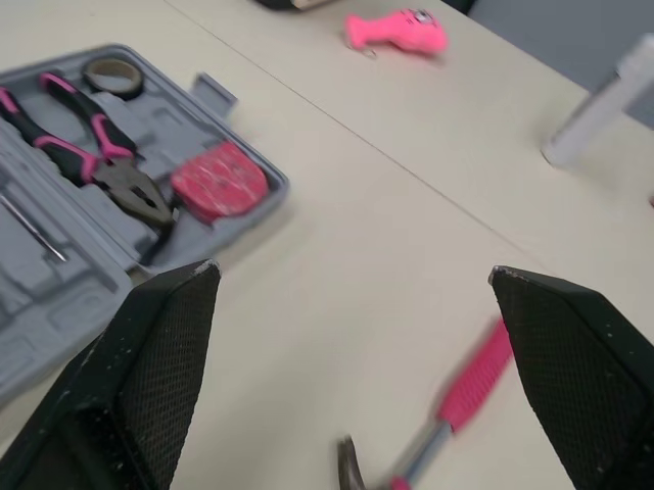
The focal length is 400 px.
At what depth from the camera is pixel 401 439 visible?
22.8 centimetres

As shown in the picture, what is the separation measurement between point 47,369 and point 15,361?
20mm

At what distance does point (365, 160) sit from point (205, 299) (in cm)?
29.8

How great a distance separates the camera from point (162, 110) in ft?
1.014

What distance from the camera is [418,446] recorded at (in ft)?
0.750

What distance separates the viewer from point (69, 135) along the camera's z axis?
10.63 inches

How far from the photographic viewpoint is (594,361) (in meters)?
0.065

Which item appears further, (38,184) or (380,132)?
(380,132)

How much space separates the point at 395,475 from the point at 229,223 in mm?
177

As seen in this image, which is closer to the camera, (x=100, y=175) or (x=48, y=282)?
(x=48, y=282)

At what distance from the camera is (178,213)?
259 millimetres

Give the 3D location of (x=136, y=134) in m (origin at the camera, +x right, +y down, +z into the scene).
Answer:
(-0.135, -0.079, 0.279)

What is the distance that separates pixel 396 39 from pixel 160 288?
454mm

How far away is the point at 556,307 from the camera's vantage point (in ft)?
0.245

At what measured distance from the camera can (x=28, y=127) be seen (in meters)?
0.253

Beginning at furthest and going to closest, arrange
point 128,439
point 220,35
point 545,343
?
point 220,35 > point 545,343 > point 128,439

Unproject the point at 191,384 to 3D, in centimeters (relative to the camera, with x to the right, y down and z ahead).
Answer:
(-2.8, 2.8, 8.1)

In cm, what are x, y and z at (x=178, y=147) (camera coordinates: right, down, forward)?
(-11.0, -7.3, 29.1)

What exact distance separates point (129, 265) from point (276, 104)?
0.723 ft

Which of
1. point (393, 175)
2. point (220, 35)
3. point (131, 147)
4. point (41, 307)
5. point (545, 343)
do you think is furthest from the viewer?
point (220, 35)

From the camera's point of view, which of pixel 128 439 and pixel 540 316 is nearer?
pixel 128 439

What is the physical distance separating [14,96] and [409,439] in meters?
0.345

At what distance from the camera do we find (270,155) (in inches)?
12.99
